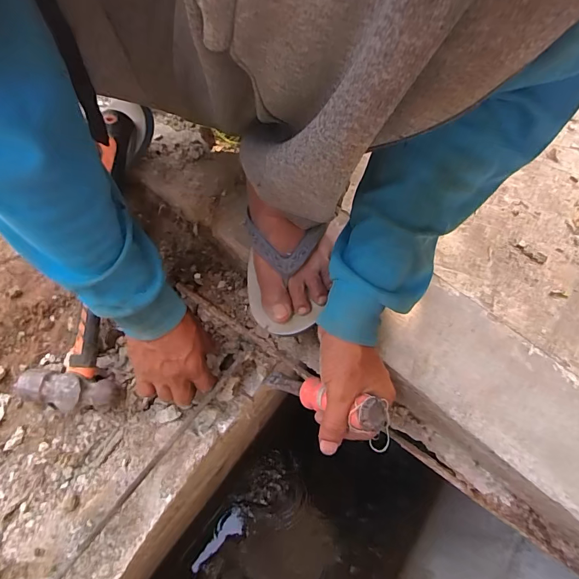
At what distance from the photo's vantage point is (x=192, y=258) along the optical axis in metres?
0.544

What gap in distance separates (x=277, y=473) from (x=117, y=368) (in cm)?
97.5

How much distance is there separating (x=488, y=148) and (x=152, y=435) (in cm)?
46.3

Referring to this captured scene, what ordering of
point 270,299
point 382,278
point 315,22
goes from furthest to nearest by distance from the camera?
1. point 270,299
2. point 382,278
3. point 315,22

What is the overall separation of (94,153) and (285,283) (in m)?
0.206

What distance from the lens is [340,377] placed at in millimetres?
344

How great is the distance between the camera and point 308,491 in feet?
4.217

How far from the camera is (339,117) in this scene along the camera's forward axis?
0.167 m

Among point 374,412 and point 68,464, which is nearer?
point 374,412

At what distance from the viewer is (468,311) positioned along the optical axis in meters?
0.426

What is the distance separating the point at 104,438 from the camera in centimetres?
47.5

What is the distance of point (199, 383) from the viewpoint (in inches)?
17.88

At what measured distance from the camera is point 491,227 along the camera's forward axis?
0.491 meters

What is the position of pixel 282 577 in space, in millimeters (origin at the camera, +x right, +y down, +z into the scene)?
(-23, 908, 1240)

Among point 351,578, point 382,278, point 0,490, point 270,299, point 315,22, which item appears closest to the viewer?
point 315,22

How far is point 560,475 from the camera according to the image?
0.357 meters

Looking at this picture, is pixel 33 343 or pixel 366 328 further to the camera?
pixel 33 343

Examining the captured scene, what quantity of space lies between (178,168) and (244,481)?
109.6 cm

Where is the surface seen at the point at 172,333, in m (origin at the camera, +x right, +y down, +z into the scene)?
(-0.126, 0.047, 0.424)

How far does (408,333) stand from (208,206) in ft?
0.940

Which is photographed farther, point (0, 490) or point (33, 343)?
point (33, 343)

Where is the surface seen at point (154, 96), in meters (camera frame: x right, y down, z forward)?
(-0.133, -0.191, 0.387)

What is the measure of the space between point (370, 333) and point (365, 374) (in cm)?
3.7
